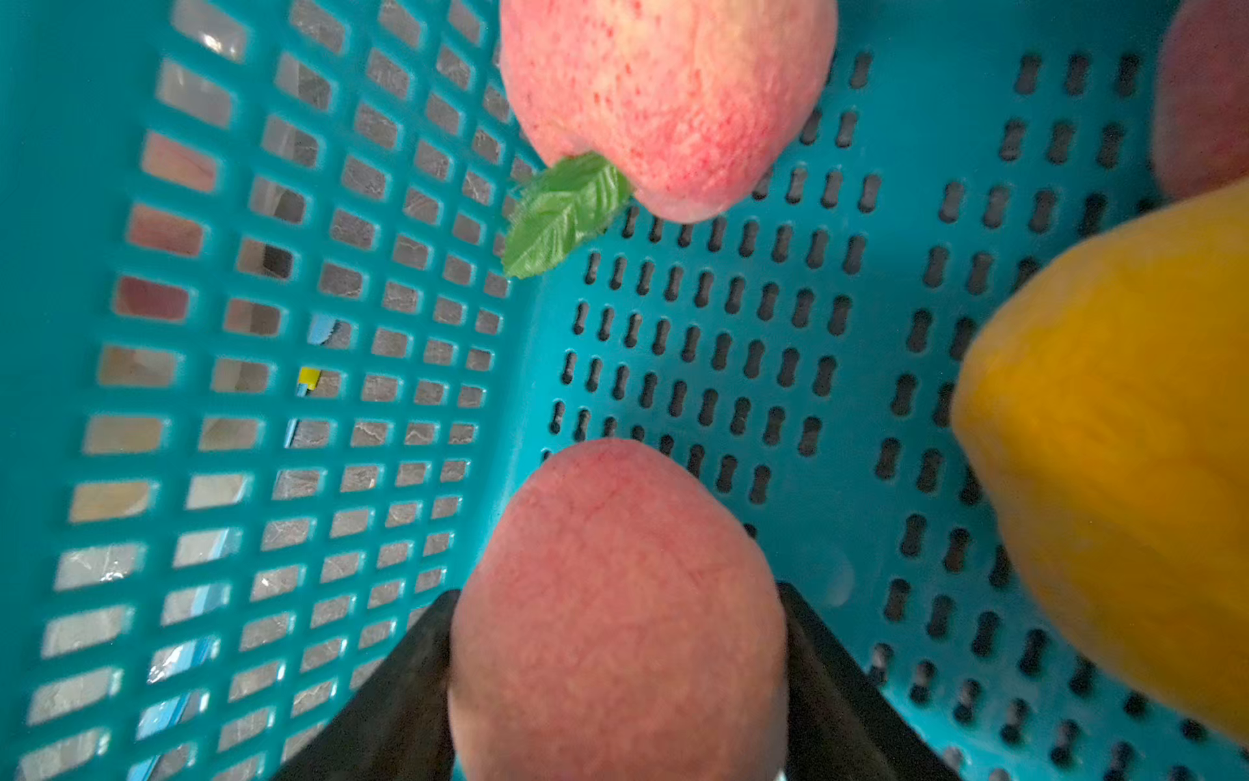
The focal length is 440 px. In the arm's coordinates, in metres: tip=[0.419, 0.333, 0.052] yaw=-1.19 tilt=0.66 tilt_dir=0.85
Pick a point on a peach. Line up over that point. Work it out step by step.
Peach: at (613, 541)
Going straight down, the gripper lands at: (618, 627)
Error right in the image ≈ 0.007 m
Error up in the image ≈ 0.022 m
Image right, in the arm's axes = (cos(yaw), sin(yaw)) = (cos(-1.19), sin(-1.19)) = (0.372, -0.928)
Image up, in the arm's axes = (-sin(yaw), cos(yaw)) = (0.928, 0.372)
Move = error right * image right + error up * image up = 0.007 * (0.372, -0.928) + 0.022 * (0.928, 0.372) = (0.023, 0.002) m
Goal = tip + move = (0.419, 0.333) + (0.023, 0.002) = (0.442, 0.335) m
Distance to move = sqrt(0.023^2 + 0.002^2) = 0.023 m
Already lined up (within 0.02 m)? 0.023 >= 0.02, so no
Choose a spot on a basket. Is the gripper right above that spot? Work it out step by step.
Basket: at (674, 340)
Going straight down, the gripper lands at: (618, 627)
Error right in the image ≈ 0.007 m
Error up in the image ≈ 0.065 m
Image right, in the arm's axes = (cos(yaw), sin(yaw)) = (cos(-1.19), sin(-1.19)) = (0.372, -0.928)
Image up, in the arm's axes = (-sin(yaw), cos(yaw)) = (0.928, 0.372)
Move = error right * image right + error up * image up = 0.007 * (0.372, -0.928) + 0.065 * (0.928, 0.372) = (0.063, 0.018) m
Goal = tip + move = (0.419, 0.333) + (0.063, 0.018) = (0.482, 0.351) m
Distance to move = sqrt(0.063^2 + 0.018^2) = 0.066 m
Lined up (within 0.02 m)? 0.066 >= 0.02, so no
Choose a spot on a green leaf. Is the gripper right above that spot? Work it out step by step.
Green leaf: at (567, 209)
Going straight down, the gripper lands at: (618, 627)
Error right in the image ≈ -0.017 m
Error up in the image ≈ 0.094 m
Image right, in the arm's axes = (cos(yaw), sin(yaw)) = (cos(-1.19), sin(-1.19)) = (0.372, -0.928)
Image up, in the arm's axes = (-sin(yaw), cos(yaw)) = (0.928, 0.372)
Move = error right * image right + error up * image up = -0.017 * (0.372, -0.928) + 0.094 * (0.928, 0.372) = (0.081, 0.051) m
Goal = tip + move = (0.419, 0.333) + (0.081, 0.051) = (0.500, 0.384) m
Distance to move = sqrt(0.081^2 + 0.051^2) = 0.096 m
Lined up (within 0.02 m)? 0.096 >= 0.02, so no
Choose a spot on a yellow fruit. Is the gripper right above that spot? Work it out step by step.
Yellow fruit: at (1114, 440)
Going straight down, the gripper lands at: (618, 627)
Error right in the image ≈ 0.074 m
Error up in the image ≈ 0.039 m
Image right, in the arm's axes = (cos(yaw), sin(yaw)) = (cos(-1.19), sin(-1.19)) = (0.372, -0.928)
Image up, in the arm's axes = (-sin(yaw), cos(yaw)) = (0.928, 0.372)
Move = error right * image right + error up * image up = 0.074 * (0.372, -0.928) + 0.039 * (0.928, 0.372) = (0.064, -0.054) m
Goal = tip + move = (0.419, 0.333) + (0.064, -0.054) = (0.483, 0.279) m
Distance to move = sqrt(0.064^2 + (-0.054)^2) = 0.084 m
Lined up (within 0.02 m)? 0.084 >= 0.02, so no
